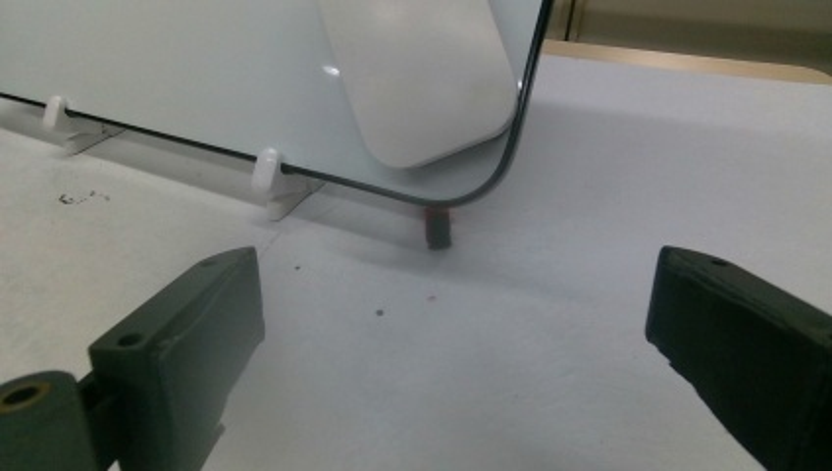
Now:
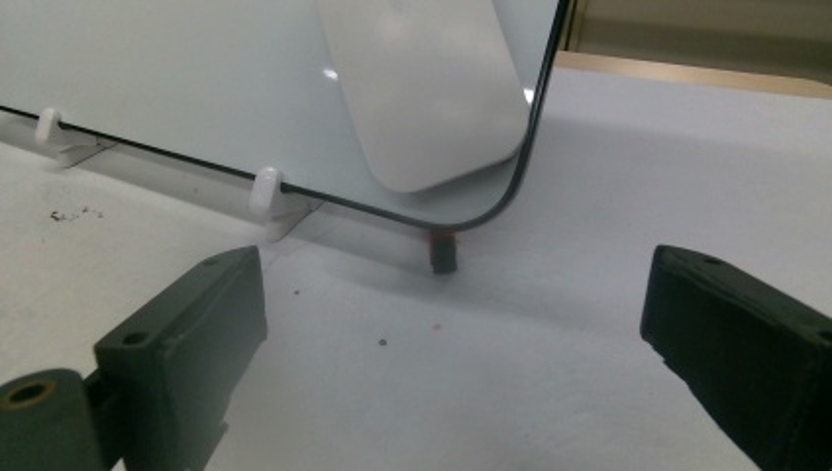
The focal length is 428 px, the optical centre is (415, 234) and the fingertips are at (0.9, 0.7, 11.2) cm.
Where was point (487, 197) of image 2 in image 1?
[479, 173]
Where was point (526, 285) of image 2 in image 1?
[519, 259]
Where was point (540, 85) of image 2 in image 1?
[528, 64]
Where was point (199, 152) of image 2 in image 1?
[202, 136]
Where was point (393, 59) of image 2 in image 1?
[388, 42]
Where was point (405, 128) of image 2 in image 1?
[399, 106]
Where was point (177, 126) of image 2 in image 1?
[181, 111]
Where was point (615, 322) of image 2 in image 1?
[604, 293]
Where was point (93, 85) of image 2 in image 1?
[98, 73]
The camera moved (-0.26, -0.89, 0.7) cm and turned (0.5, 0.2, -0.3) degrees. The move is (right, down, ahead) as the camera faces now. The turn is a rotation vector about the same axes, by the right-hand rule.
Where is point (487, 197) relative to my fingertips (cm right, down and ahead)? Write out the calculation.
In image 1: (479, 173)
Lens distortion: small
Without the rotation = (479, 173) rotated by (-0.5, -0.2, 0.3) degrees = (478, 177)
Parallax in y = 177 - 197 = -20 px
Pixels from centre = 177 - 234 = -57 px
Depth = (focal length × move down - pixels from centre × move ahead) / parallax = (428 × (-0.89) - (-57) × 0.7) / (-20) = (-380.92 - (-39.9)) / (-20) = -341.02 / (-20) = 17.1 cm
Right of the camera = (x - centre x) × depth / focal length = (487 - 415) × 17.1 / 428 = 2.9 cm
Down from the camera = (y - centre y) × depth / focal length = (197 - 234) × 17.1 / 428 = -1.5 cm
Offset = (right, down, depth) - fingertips = (2.9, -1.5, 17.1) - (0.9, 0.7, 11.2) = (2.0, -2.2, 5.9) cm
Would the fingertips close on that exact spot? no
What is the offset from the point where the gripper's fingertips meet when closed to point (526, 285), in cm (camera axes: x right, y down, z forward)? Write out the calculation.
In image 1: (519, 259)
Lens distortion: small
Without the rotation = (519, 259) rotated by (-0.5, -0.2, 0.3) degrees = (517, 263)
Parallax in y = 263 - 285 = -22 px
Pixels from centre = 263 - 234 = 29 px
Depth = (focal length × move down - pixels from centre × move ahead) / parallax = (428 × (-0.89) - 29 × 0.7) / (-22) = (-380.92 - 20.3) / (-22) = -401.22 / (-22) = 18.2 cm
Right of the camera = (x - centre x) × depth / focal length = (526 - 415) × 18.2 / 428 = 4.7 cm
Down from the camera = (y - centre y) × depth / focal length = (285 - 234) × 18.2 / 428 = 2.2 cm
Offset = (right, down, depth) - fingertips = (4.7, 2.2, 18.2) - (0.9, 0.7, 11.2) = (3.8, 1.5, 7.0) cm
Would the fingertips close on that exact spot? no
